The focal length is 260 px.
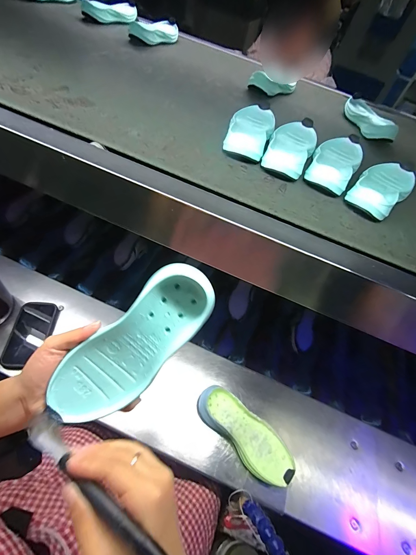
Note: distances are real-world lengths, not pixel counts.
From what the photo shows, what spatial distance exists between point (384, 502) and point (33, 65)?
1.146 m

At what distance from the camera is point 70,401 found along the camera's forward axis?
0.266m

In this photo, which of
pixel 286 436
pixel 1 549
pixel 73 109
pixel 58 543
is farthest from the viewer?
pixel 286 436

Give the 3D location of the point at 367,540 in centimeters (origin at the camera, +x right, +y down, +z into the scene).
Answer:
(31.3, 51.8, 51.4)

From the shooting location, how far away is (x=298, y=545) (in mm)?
904

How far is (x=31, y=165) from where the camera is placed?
53.5 centimetres

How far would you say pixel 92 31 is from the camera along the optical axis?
699 millimetres

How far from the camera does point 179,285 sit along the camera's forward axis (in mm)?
268

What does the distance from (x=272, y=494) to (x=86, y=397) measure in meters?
0.474

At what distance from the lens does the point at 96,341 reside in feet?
0.892

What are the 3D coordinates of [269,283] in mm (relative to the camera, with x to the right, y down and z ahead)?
(196, 19, 827)

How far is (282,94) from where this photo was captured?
2.238 feet

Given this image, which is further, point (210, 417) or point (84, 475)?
point (210, 417)

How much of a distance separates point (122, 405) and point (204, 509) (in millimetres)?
433

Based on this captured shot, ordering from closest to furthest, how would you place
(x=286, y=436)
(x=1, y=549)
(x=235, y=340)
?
(x=1, y=549) < (x=286, y=436) < (x=235, y=340)

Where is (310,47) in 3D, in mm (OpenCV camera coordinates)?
(390, -873, 994)

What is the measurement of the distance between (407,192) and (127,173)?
46.1 centimetres

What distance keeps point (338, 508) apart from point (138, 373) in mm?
572

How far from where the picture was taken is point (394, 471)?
23.70 inches

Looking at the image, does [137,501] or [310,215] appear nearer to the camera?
[137,501]

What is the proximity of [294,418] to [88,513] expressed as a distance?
540 mm

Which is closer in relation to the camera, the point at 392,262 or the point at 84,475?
the point at 84,475

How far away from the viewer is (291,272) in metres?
0.796
